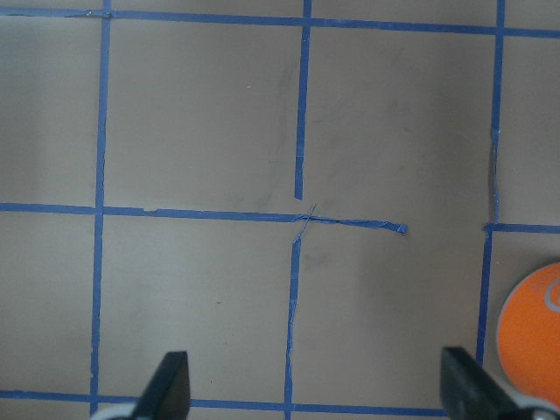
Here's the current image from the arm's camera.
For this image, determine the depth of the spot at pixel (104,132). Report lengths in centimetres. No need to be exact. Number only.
50
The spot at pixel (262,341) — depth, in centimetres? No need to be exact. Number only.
51
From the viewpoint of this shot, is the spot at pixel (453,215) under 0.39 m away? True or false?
false
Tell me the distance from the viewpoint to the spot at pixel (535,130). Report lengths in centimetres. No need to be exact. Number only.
50
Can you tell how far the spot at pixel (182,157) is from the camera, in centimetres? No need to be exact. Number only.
50
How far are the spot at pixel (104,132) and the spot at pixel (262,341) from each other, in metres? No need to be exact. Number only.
0.32
